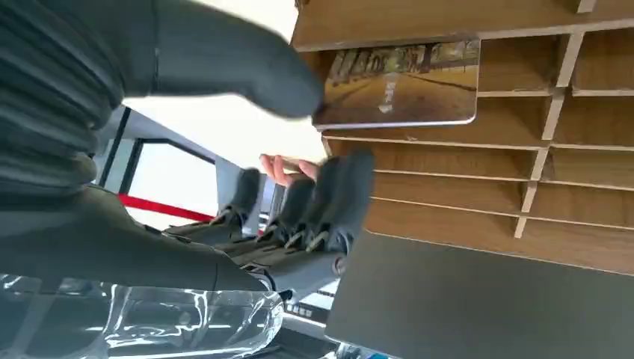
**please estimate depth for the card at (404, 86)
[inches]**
4.4 inches

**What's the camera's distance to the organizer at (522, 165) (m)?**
0.155 metres

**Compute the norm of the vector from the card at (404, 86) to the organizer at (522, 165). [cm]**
8.5 centimetres

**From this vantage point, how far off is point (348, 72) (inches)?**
4.9 inches

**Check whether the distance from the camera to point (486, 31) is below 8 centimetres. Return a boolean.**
False

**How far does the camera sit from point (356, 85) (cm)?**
12.0 centimetres

